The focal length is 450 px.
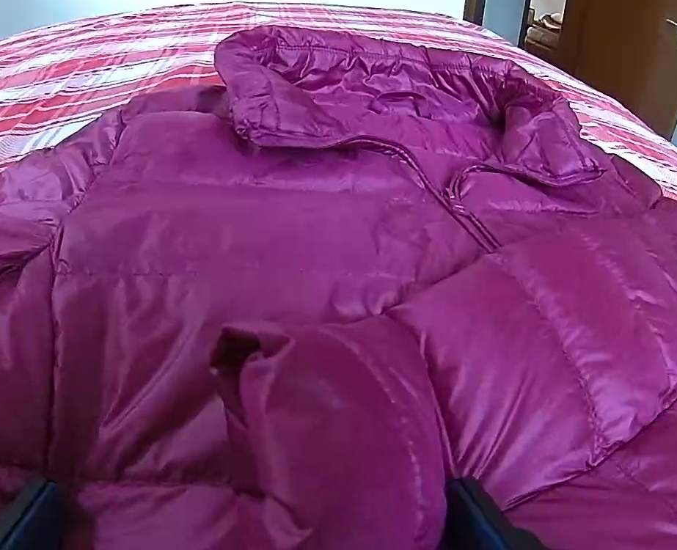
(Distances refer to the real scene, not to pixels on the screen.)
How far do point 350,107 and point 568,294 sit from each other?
0.636ft

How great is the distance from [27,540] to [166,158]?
156mm

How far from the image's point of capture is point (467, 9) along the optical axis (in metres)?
1.959

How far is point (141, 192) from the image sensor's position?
15.6 centimetres

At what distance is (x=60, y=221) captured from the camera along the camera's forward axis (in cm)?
13.7

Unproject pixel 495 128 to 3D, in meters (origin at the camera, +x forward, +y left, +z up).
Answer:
(0.291, -0.111, 0.103)

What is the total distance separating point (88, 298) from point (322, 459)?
8.0 cm

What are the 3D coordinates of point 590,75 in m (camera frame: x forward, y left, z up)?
(2.110, -1.469, 1.175)

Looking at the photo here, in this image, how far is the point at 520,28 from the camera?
142.24 inches

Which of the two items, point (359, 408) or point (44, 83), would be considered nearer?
point (359, 408)

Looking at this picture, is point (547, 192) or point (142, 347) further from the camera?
point (547, 192)

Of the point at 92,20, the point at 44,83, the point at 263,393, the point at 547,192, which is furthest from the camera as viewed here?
the point at 92,20

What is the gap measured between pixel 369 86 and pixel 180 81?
169 millimetres

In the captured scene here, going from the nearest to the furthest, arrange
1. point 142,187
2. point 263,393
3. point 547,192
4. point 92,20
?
point 263,393 → point 142,187 → point 547,192 → point 92,20

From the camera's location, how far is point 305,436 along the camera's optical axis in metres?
0.084

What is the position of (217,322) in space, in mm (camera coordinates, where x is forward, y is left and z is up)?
(116, 32, -12)

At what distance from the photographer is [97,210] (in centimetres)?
14.2

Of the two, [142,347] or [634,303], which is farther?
[634,303]

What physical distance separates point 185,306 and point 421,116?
0.227 metres

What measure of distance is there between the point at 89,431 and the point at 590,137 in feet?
1.551

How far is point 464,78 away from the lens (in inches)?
11.53

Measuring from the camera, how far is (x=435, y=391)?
10.9 centimetres

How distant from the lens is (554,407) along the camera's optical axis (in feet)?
0.355
